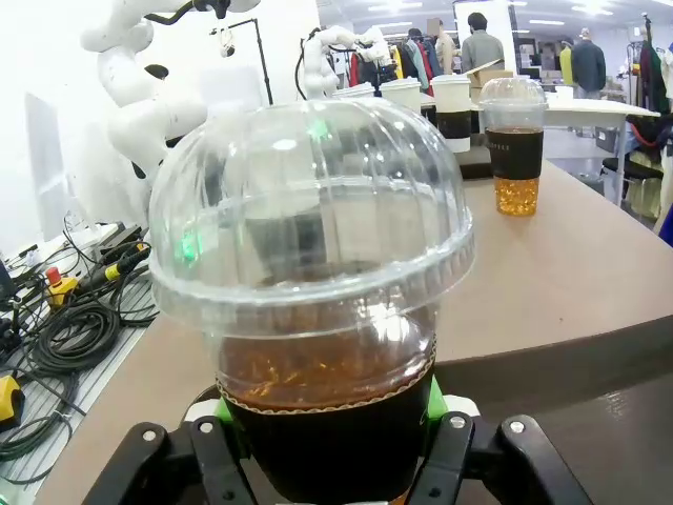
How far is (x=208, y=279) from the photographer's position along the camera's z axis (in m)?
0.082

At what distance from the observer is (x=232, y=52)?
2.392 metres

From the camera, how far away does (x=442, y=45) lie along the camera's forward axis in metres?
3.897

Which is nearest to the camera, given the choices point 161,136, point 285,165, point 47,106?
point 285,165

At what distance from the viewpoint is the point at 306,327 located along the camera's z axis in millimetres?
78

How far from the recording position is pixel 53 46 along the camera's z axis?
6.753 ft

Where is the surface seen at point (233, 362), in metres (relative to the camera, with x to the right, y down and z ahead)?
(-0.026, 0.025, 0.091)

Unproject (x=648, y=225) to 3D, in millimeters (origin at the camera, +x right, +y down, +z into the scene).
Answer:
(2238, -271, 2079)

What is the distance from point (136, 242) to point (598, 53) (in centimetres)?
620.1

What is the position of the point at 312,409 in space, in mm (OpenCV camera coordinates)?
(-6, 36, 88)

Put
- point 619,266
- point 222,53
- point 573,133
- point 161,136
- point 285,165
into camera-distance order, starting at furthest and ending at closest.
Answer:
point 573,133 → point 222,53 → point 161,136 → point 619,266 → point 285,165

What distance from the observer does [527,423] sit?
9.3 cm

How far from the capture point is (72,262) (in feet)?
2.862

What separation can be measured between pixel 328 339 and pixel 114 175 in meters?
3.703

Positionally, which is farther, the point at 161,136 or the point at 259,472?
the point at 161,136

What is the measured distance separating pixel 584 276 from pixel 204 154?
357 millimetres

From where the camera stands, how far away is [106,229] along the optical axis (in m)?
1.070

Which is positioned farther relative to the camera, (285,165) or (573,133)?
(573,133)

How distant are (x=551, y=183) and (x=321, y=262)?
24.11 inches

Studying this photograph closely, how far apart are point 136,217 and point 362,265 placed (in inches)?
153.62

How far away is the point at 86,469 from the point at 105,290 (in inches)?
25.32

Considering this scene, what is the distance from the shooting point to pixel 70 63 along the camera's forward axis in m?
2.320

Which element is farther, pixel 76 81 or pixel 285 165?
pixel 76 81
